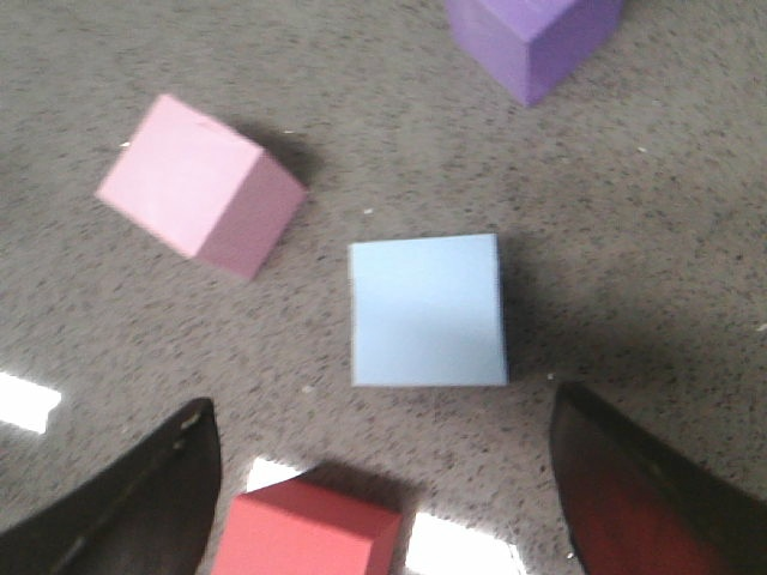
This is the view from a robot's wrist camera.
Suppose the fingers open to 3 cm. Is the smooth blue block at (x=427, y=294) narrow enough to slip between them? No
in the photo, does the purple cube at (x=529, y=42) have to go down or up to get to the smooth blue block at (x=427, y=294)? Down
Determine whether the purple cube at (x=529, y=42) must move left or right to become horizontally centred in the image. Left
